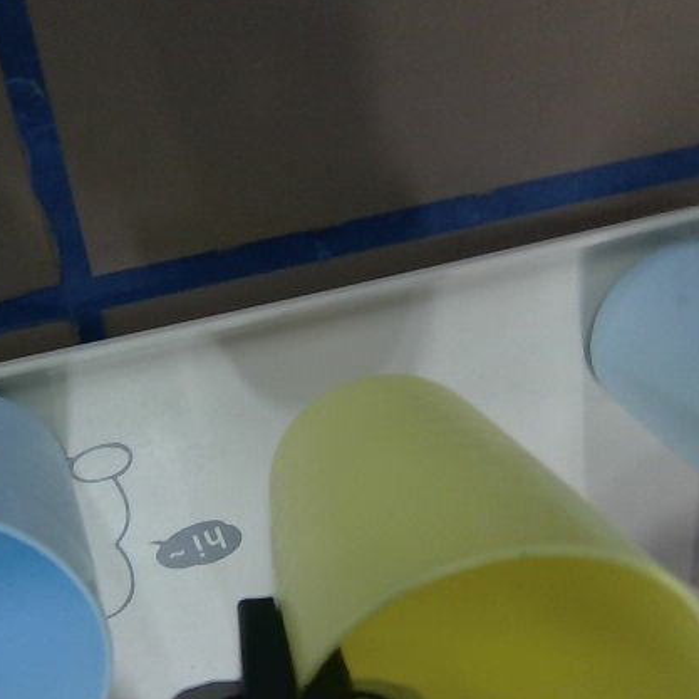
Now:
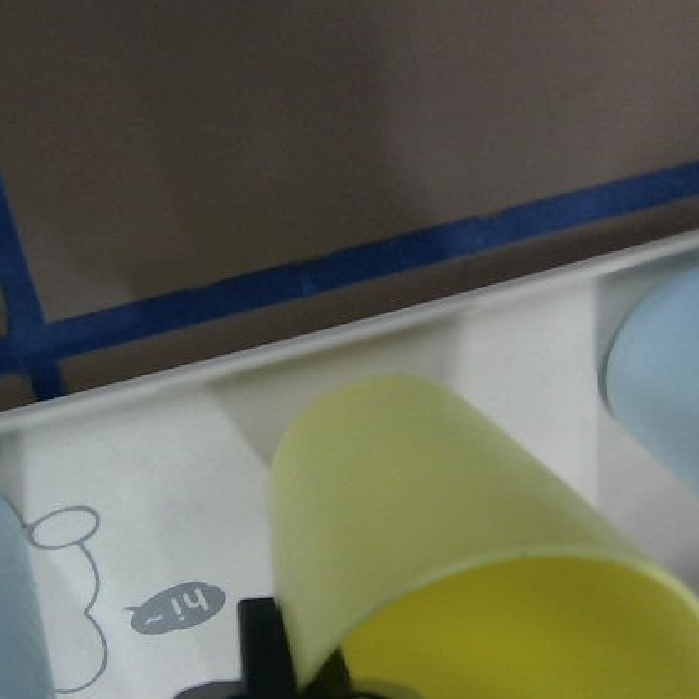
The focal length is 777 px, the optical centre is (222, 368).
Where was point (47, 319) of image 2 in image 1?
[94, 272]
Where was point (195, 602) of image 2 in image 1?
[214, 540]
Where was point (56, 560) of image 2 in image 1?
[93, 493]
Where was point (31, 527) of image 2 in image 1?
[72, 460]
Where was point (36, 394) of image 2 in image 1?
[81, 338]
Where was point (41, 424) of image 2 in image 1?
[84, 364]
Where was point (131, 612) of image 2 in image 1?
[157, 546]
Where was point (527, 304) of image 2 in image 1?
[518, 274]
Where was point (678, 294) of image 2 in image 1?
[653, 266]
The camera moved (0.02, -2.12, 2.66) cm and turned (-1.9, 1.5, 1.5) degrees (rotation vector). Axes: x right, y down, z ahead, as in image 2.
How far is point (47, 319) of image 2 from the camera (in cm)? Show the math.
Same point in image 1: (94, 272)
Lens distortion: small
With the camera's turn undone = (94, 272) rotated by (1.9, -1.5, -1.5) degrees = (70, 249)
Parallax in y = 249 - 319 = -70 px
Pixels from centre = 249 - 368 = -119 px
Depth = (focal length × move down - pixels from centre × move ahead) / parallax = (777 × (-2.12) - (-119) × 2.66) / (-70) = (-1647.24 - (-316.54)) / (-70) = -1330.7 / (-70) = 19.0 cm
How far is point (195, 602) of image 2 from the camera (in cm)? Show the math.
Same point in image 1: (214, 540)
Lens distortion: small
With the camera's turn undone = (214, 540) rotated by (1.9, -1.5, -1.5) degrees = (198, 514)
Parallax in y = 514 - 602 = -88 px
Pixels from centre = 514 - 368 = 146 px
Depth = (focal length × move down - pixels from centre × move ahead) / parallax = (777 × (-2.12) - 146 × 2.66) / (-88) = (-1647.24 - 388.36) / (-88) = -2035.6 / (-88) = 23.1 cm
